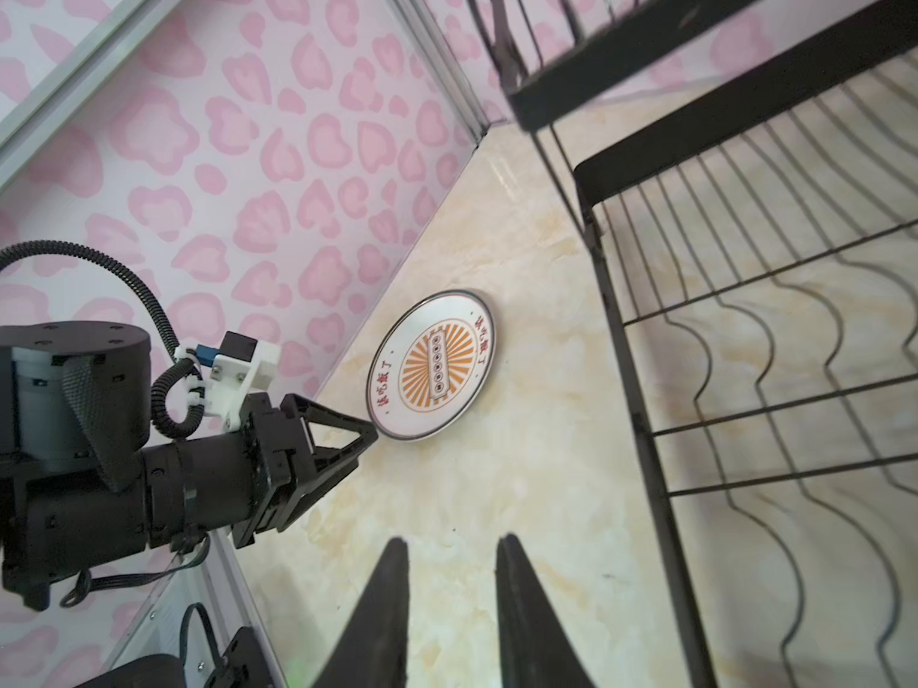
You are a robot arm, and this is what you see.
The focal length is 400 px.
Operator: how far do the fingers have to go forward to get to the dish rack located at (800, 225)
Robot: 0.243 metres
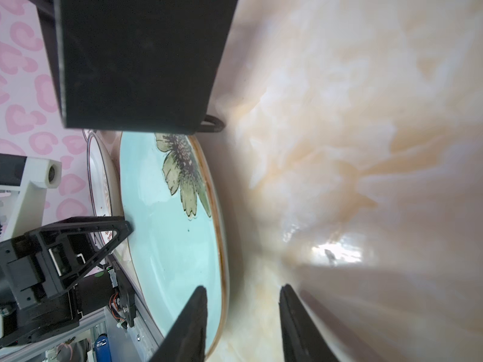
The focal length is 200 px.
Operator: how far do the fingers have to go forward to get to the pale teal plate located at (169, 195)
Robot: 0.090 metres
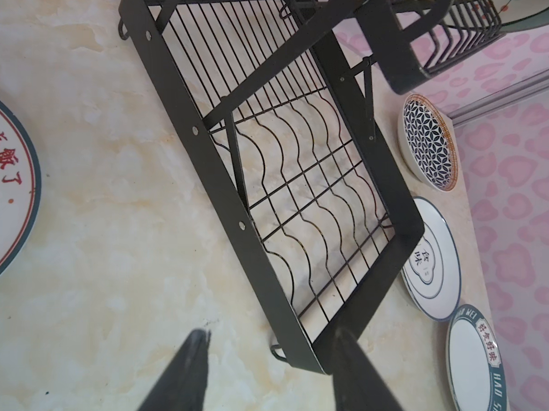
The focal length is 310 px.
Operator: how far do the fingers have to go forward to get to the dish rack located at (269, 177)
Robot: 0.287 metres
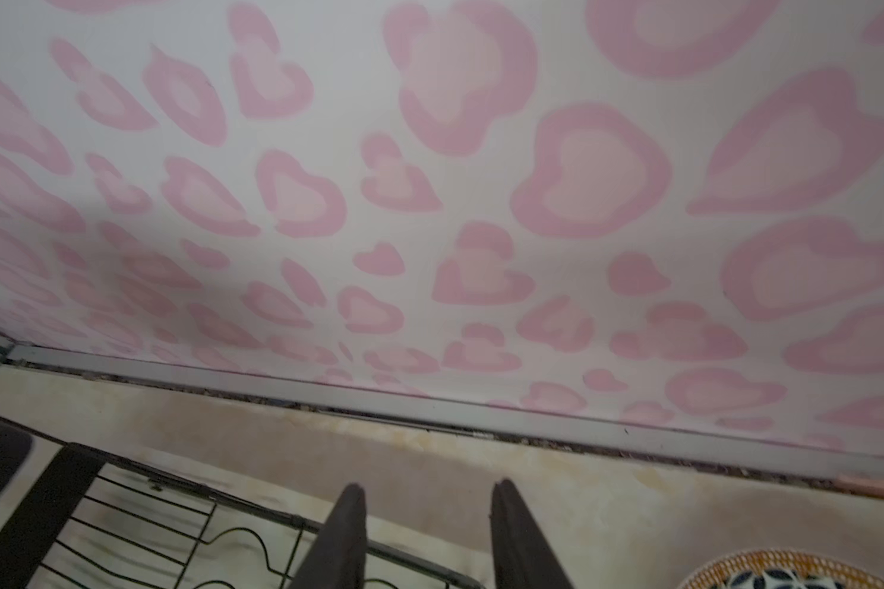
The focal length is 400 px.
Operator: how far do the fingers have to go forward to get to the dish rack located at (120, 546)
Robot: 0.163 metres
